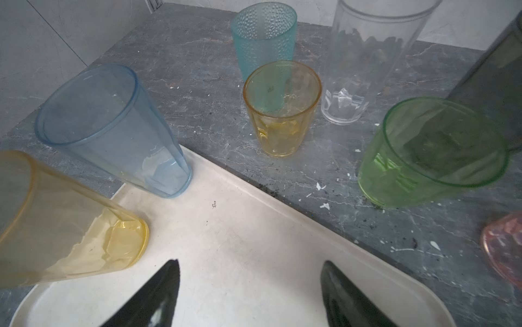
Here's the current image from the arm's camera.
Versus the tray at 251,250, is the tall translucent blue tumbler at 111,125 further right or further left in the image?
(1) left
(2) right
1
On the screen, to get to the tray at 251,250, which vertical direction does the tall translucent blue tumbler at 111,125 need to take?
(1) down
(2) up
1
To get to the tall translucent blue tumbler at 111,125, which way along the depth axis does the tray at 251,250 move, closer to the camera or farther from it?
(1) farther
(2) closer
2
